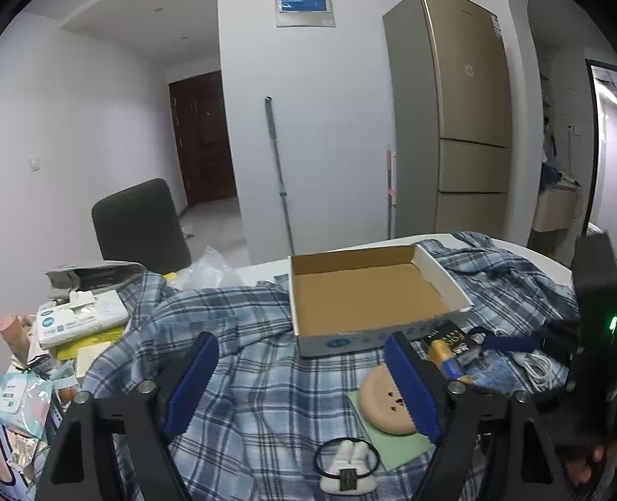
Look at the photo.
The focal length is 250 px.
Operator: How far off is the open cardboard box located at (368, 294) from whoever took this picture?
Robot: 38.7 centimeters.
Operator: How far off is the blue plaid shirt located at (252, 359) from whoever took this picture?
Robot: 28.4 centimeters.
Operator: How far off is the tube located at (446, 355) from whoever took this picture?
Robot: 20.6 centimeters.
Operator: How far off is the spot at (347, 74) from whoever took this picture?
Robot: 116.3 centimeters.
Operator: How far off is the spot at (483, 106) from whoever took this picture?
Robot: 83.9 centimeters.
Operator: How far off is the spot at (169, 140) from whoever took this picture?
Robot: 315.0 centimeters.
